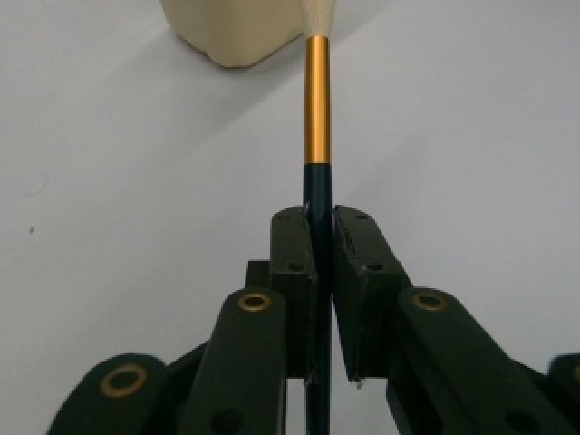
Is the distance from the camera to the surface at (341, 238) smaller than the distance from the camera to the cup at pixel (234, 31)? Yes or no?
yes
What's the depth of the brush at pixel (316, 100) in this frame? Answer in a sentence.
The distance from the camera to the brush at pixel (316, 100) comes out to 9.1cm.
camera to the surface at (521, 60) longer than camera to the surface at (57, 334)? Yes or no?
yes
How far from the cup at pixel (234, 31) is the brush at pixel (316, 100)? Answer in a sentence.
In the real scene, the brush at pixel (316, 100) and the cup at pixel (234, 31) are separated by 14.7cm, point to point.
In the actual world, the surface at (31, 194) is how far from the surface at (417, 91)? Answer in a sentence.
From the surface at (31, 194) to the surface at (417, 91) it is 22.1cm.
